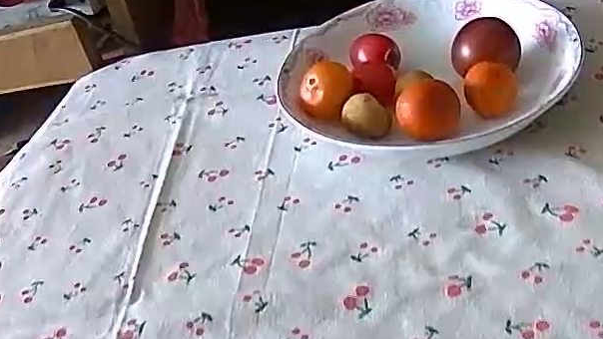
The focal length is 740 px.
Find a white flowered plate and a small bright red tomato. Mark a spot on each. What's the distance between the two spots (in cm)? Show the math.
White flowered plate: pixel (426, 18), depth ≈ 48.7 cm
Small bright red tomato: pixel (371, 49), depth ≈ 44.6 cm
Gap across the image ≈ 4.9 cm
Depth gap = 48.7 − 44.6 = 4.1 cm
Distance = √(gap across the image² + depth gap²) = √(4.9² + 4.1²) = 6.4 cm
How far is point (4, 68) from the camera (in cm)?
56.7
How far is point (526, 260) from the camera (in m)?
0.340
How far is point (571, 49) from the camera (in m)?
0.412
